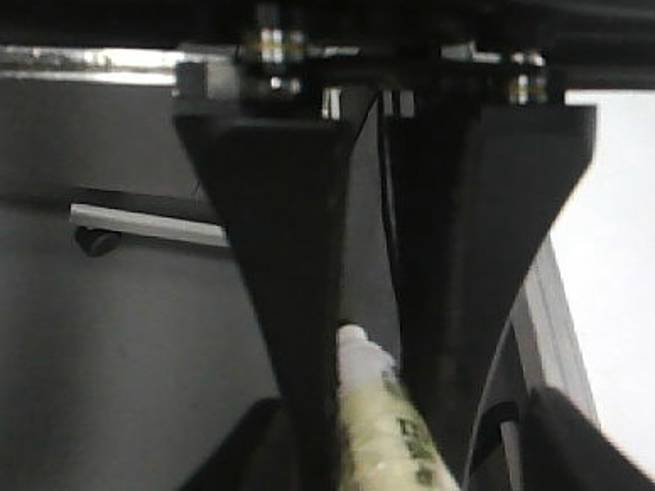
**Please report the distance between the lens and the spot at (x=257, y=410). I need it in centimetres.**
I'd say 10.9 cm.

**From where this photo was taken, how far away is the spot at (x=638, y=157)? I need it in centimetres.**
Close to 41.1 cm.

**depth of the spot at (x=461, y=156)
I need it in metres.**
0.123 m, roughly.

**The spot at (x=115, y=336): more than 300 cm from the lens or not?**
No

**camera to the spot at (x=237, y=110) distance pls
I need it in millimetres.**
114 mm or so.

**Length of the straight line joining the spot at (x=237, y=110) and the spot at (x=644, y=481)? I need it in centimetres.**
Straight line: 6.9 cm.

